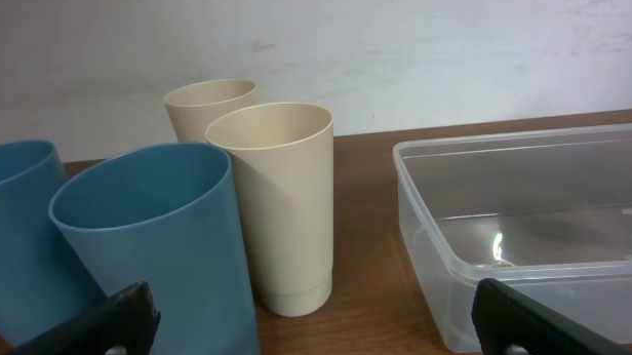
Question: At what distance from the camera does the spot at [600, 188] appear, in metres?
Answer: Roughly 0.370 metres.

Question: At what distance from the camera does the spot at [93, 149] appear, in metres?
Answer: Roughly 0.629 metres.

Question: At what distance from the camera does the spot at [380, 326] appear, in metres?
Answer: Roughly 0.276 metres.

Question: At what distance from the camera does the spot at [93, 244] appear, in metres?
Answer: Roughly 0.160 metres.

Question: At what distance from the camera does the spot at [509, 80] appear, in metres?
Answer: Roughly 0.617 metres.

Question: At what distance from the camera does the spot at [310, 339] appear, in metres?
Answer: Roughly 0.272 metres.

